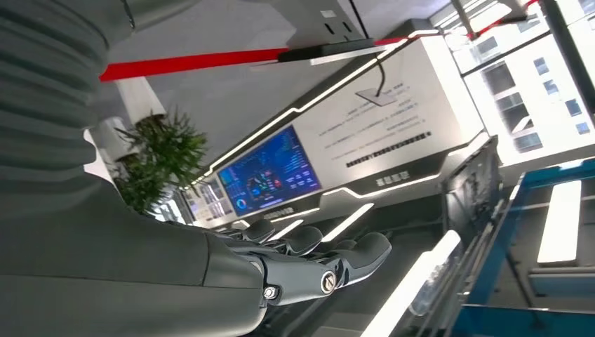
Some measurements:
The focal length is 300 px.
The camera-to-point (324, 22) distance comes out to 43.4 inches.
